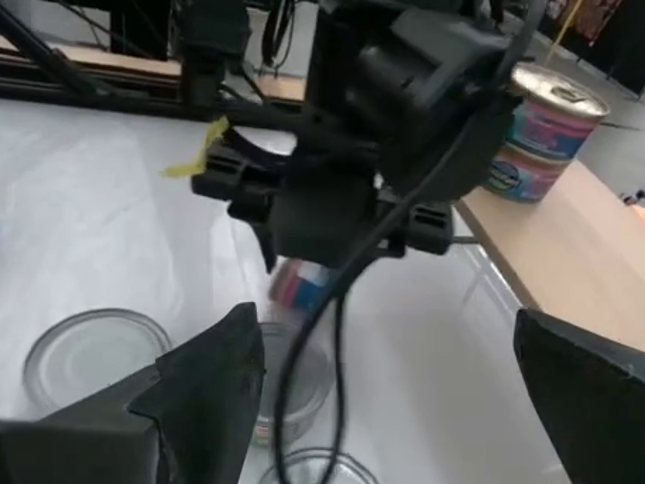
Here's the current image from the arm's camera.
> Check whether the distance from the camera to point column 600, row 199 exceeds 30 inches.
No.
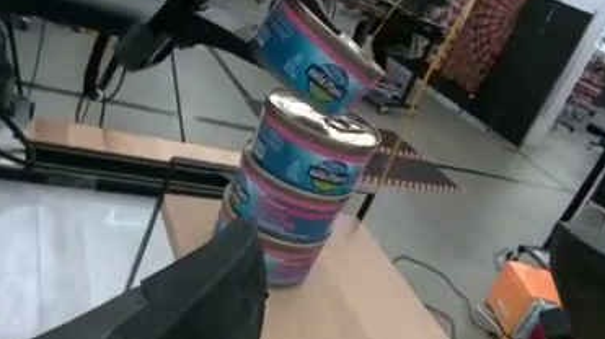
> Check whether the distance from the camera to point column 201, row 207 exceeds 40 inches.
No.
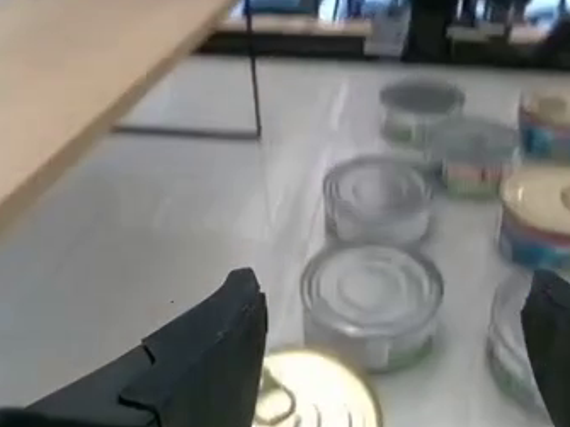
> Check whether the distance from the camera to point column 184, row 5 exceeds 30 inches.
No.
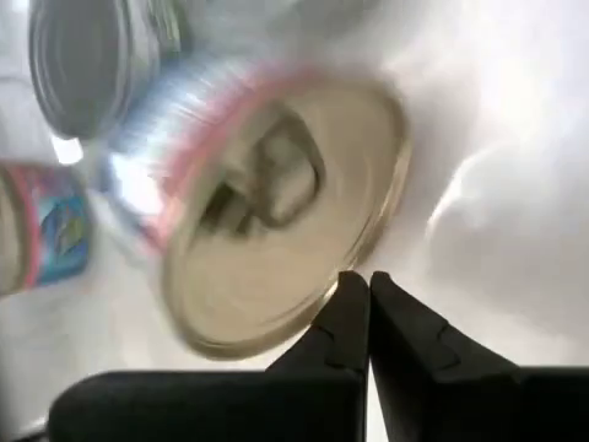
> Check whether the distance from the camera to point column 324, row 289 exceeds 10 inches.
No.
